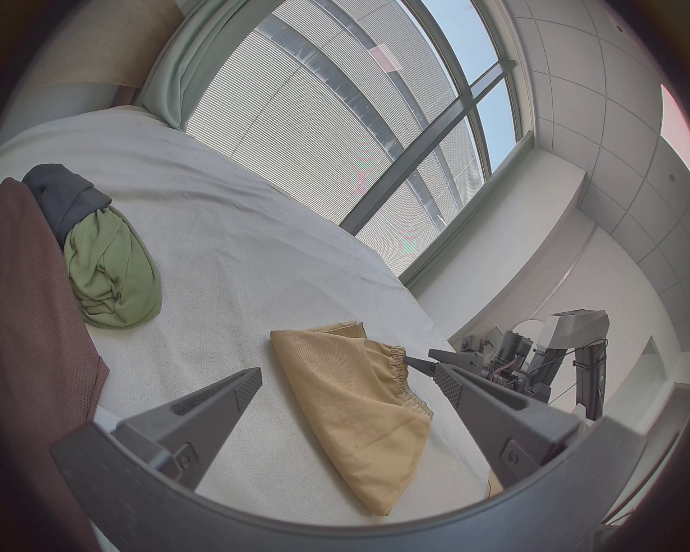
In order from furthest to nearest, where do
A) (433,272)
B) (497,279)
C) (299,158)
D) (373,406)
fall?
(433,272) > (497,279) > (299,158) > (373,406)

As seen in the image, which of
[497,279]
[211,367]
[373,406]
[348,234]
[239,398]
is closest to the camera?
[239,398]

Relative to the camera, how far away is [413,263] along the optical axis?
1999 mm

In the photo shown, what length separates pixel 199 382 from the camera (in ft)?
0.428

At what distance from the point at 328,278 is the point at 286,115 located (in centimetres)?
96.8

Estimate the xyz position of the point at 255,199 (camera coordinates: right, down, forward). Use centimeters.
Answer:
(-29.8, -25.7, 55.9)

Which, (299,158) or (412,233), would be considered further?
(412,233)

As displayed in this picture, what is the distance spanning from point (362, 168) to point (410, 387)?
135.3 cm

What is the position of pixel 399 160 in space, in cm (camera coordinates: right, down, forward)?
(42.6, -91.3, 128.5)

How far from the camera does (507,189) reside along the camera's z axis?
1.579 metres

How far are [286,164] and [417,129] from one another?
3.433ft

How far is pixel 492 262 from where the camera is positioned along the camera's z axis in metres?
1.610

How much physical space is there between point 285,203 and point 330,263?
1.346 feet

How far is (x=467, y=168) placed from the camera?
60.20 inches

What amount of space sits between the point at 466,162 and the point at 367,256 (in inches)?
58.72

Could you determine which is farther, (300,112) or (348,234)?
(348,234)

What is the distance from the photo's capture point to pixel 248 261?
0.313m

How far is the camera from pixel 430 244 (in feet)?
6.229

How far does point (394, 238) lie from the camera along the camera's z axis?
1749 mm

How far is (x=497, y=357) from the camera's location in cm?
25.5

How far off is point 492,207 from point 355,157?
166.1cm

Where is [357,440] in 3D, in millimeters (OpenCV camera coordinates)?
(14, 179, 162)
